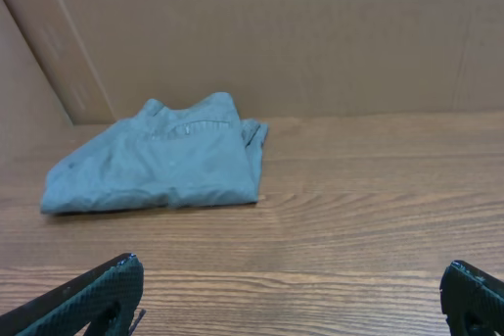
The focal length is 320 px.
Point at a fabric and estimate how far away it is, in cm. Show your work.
Pixel: (174, 159)
Edges: (67, 157), (261, 146)
Size in pixels = √((261 - 67)² + (157 - 146)²) = 194 px
Physical size ≈ 27.6 cm
Distance = focal length × physical size / size in pixels = 320 × 27.6 / 194 = 45.5 cm
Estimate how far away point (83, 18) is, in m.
0.540
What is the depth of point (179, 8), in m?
0.517
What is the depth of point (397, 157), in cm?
46.1
